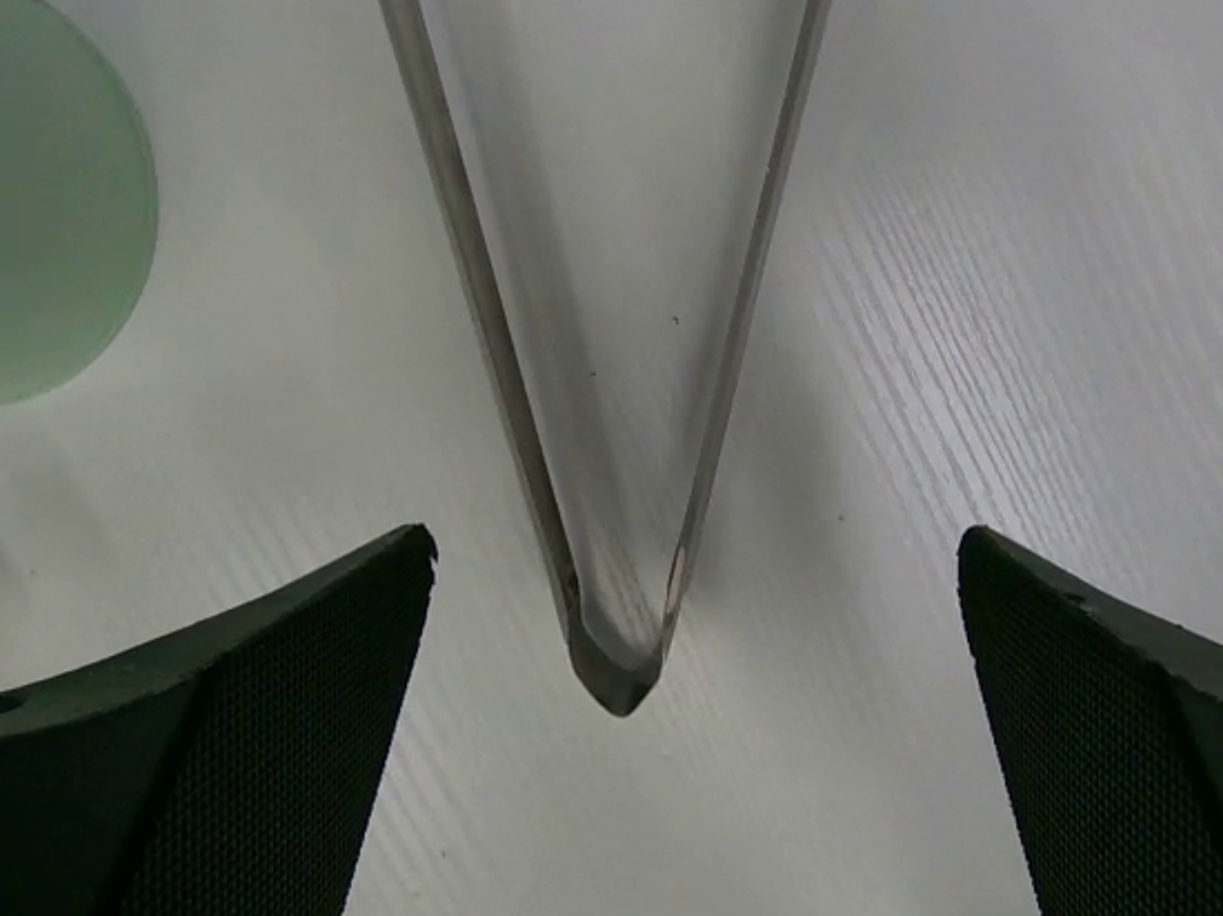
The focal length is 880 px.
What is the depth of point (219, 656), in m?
0.09
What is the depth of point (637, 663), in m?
0.22
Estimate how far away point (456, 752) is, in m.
0.22
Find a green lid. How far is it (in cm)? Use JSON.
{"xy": [76, 158], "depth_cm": 18.3}
